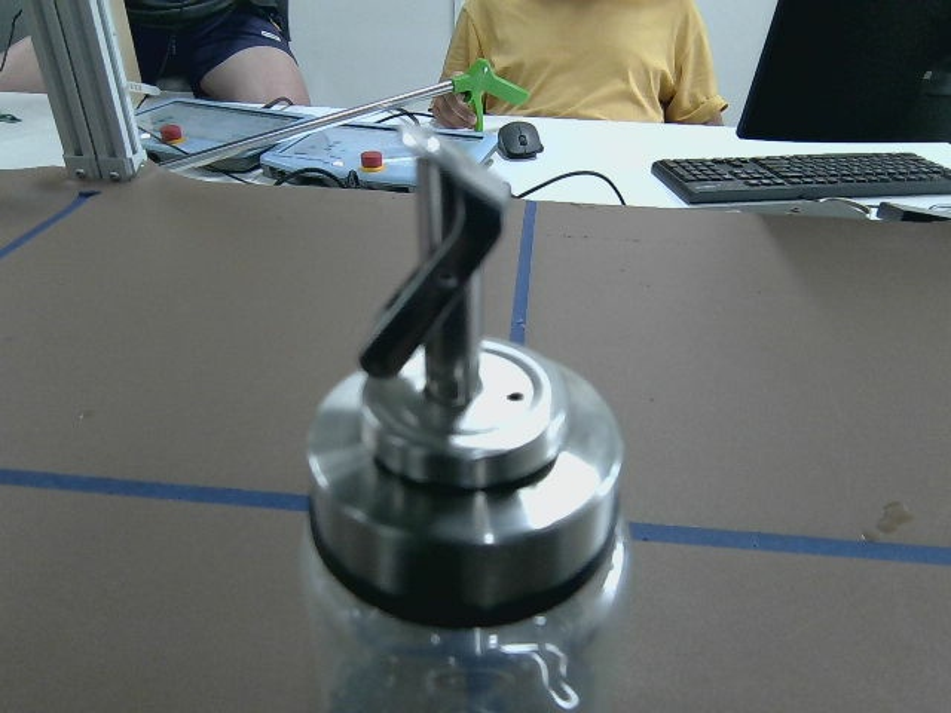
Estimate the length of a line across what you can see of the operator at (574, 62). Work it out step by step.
Real span ≈ 54.3 cm
Edges: (445, 62), (712, 62)
Apparent span = 712 − 445 = 267 px
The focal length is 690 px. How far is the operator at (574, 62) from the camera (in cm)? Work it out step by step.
Distance from the camera = focal length × real span ÷ apparent span = 690 × 54.3 ÷ 267 = 140.3 cm
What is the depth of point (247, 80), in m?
1.406
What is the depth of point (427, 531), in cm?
9.8
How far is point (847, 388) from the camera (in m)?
0.406
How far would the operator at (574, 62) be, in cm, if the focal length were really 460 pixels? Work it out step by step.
Distance from the camera = focal length × real span ÷ apparent span = 460 × 54.3 ÷ 267 = 93.6 cm
